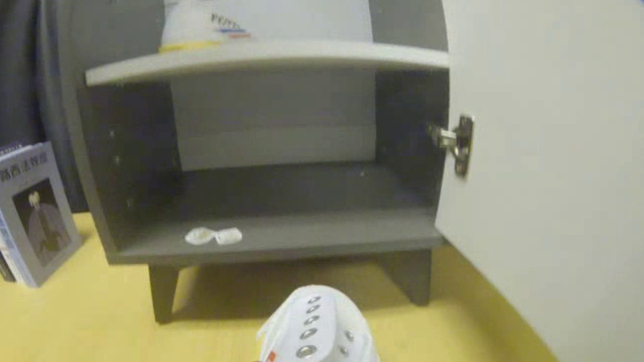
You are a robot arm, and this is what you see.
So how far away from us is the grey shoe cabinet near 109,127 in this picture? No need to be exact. ~0.27m
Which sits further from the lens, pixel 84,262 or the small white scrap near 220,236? pixel 84,262
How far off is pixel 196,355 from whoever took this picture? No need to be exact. ~0.27m
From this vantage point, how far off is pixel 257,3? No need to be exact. ~0.45m
